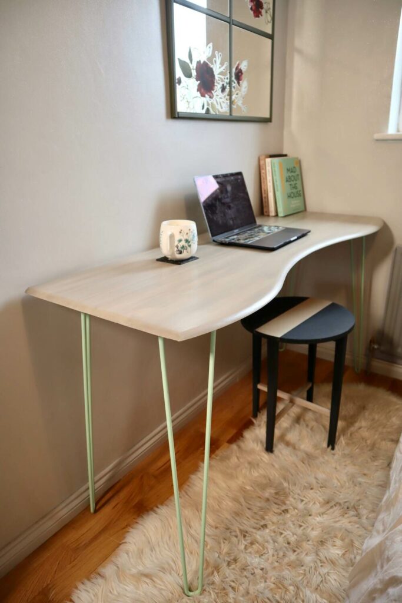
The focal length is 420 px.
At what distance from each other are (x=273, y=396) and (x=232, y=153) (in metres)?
0.97

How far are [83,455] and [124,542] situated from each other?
0.28m

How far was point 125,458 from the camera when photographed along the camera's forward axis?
149 cm

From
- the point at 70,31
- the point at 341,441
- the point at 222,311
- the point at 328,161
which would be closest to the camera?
the point at 222,311

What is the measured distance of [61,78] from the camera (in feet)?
3.45

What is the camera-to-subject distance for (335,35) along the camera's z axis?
1.78 meters

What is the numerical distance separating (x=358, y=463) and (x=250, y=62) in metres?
1.59

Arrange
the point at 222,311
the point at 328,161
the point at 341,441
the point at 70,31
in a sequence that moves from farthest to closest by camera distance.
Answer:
the point at 328,161 → the point at 341,441 → the point at 70,31 → the point at 222,311

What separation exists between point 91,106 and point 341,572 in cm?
141

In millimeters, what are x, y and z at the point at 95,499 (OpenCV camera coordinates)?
(-342, 639, 1355)

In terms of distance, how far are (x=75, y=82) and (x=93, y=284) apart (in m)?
0.53

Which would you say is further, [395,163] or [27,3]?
[395,163]

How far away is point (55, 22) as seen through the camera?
39.7 inches

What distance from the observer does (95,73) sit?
1.13 m

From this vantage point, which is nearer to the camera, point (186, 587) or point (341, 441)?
point (186, 587)

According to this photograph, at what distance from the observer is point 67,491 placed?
4.27 ft

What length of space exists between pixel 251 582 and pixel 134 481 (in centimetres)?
52

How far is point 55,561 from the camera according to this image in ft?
3.91

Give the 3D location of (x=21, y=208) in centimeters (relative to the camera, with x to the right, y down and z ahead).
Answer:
(-44, -23, 103)

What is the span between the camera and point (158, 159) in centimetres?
138

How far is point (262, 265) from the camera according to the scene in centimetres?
118

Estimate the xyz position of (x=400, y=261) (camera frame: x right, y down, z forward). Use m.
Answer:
(0.87, -0.18, 1.83)

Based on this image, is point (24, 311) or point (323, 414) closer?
point (24, 311)
